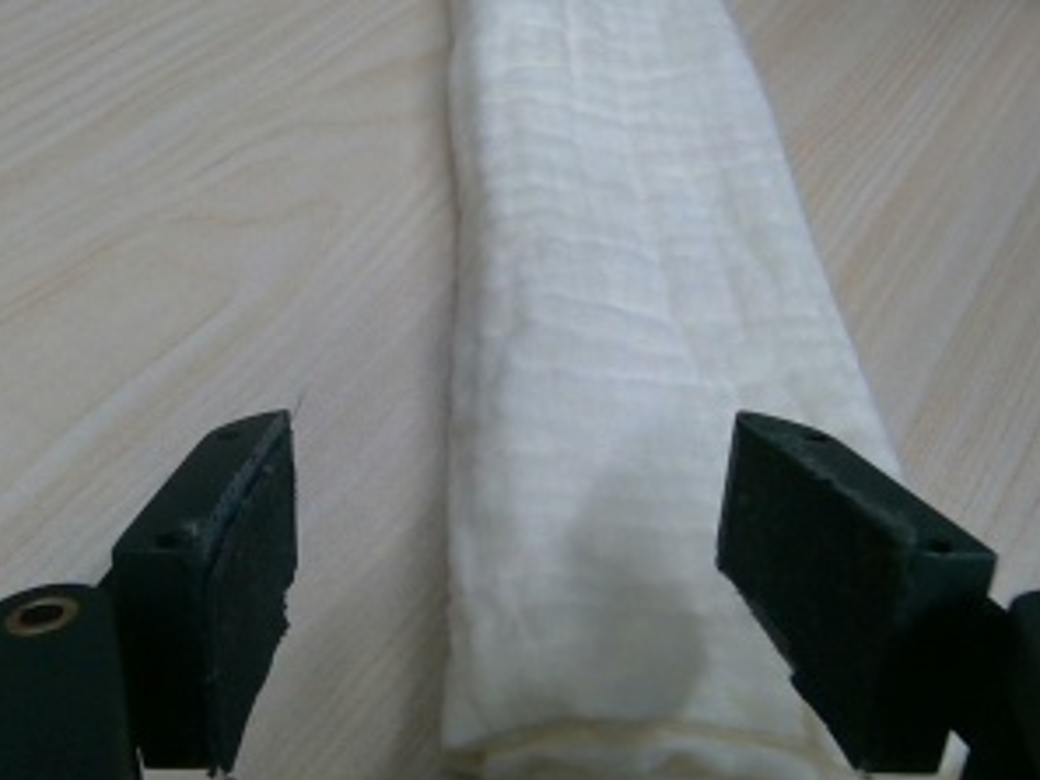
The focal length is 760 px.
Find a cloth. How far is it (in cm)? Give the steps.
Pixel: (611, 351)
Edge pixels: (453, 407), (873, 407)
Size in the image = 873 - 453 = 420 px
Real size ≈ 8.8 cm
Distance from the camera = focal length * real size / size in the image = 760 * 8.8 / 420 = 15.9 cm
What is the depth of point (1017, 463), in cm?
15.5
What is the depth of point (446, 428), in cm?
14.6
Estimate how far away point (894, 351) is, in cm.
16.6
